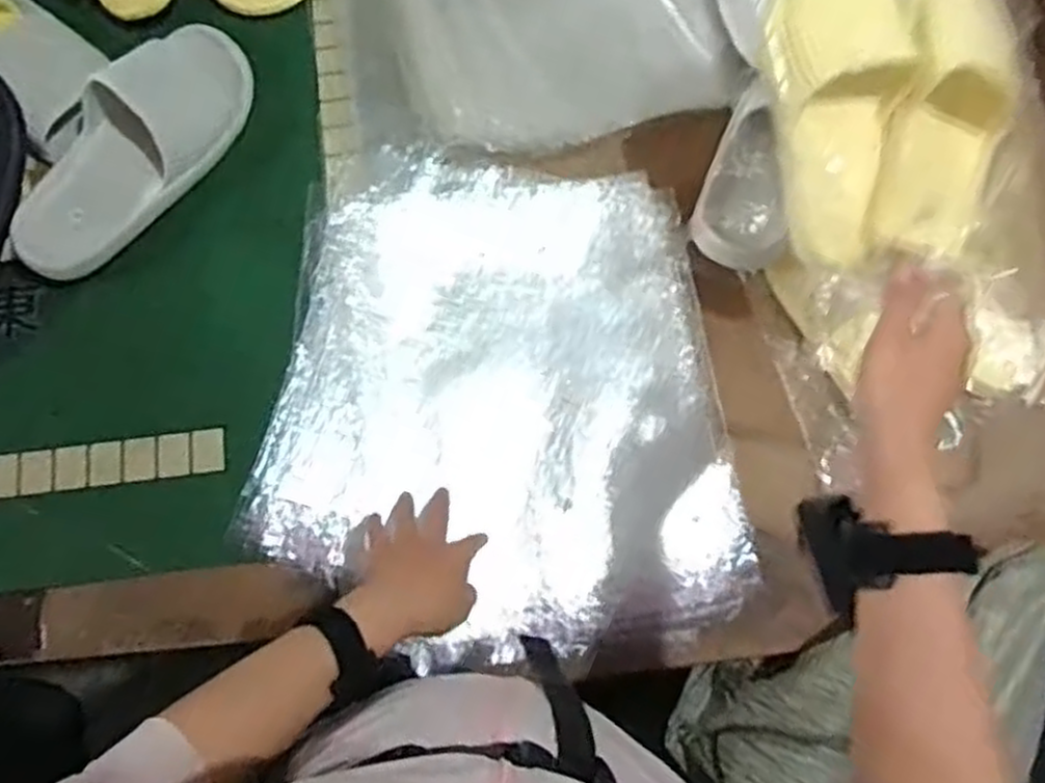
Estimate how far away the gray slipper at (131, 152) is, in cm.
78.5
